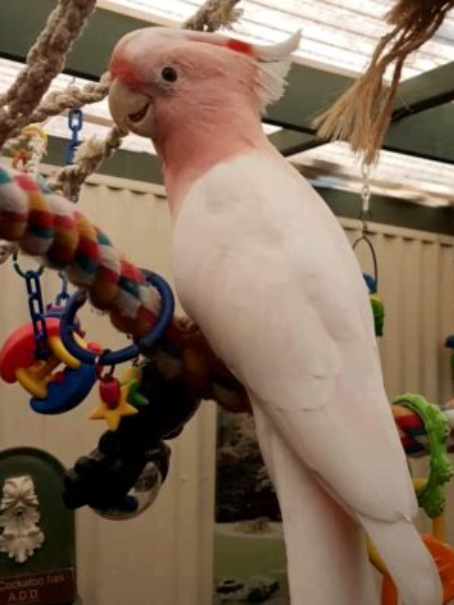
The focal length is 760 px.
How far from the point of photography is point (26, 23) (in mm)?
1222

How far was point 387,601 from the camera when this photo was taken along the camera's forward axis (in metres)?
0.60

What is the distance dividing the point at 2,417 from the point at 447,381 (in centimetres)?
131

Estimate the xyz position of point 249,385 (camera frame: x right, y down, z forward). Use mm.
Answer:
(14, 51, 469)

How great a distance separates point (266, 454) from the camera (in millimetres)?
484

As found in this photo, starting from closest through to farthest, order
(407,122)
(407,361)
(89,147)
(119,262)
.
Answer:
(119,262) < (89,147) < (407,122) < (407,361)

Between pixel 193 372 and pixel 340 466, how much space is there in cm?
13

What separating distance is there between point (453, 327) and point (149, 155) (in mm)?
1095

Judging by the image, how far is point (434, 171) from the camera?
82.2 inches

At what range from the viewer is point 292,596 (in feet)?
1.45

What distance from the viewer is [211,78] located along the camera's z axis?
1.82 ft

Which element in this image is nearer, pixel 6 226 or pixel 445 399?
pixel 6 226

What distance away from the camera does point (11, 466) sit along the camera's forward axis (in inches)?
68.6

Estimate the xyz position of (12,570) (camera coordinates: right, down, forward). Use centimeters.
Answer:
(-47, 59, 170)

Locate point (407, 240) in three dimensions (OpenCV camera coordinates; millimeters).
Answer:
(544, -187, 2292)

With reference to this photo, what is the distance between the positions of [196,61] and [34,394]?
30 cm

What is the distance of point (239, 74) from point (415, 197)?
187 centimetres

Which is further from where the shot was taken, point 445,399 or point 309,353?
point 445,399

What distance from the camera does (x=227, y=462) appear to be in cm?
204

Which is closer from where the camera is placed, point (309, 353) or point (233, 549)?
point (309, 353)

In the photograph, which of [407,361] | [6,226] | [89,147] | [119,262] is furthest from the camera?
[407,361]

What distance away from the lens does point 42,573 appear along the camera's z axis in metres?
1.72

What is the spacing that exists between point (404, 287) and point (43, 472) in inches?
45.8
